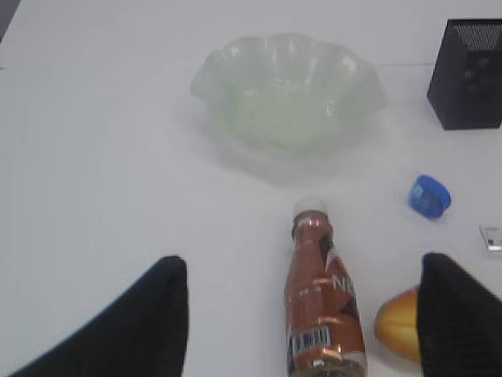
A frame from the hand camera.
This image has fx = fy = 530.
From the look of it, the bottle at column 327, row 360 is 361 mm from the camera.
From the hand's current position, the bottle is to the right.
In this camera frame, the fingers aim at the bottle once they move down.
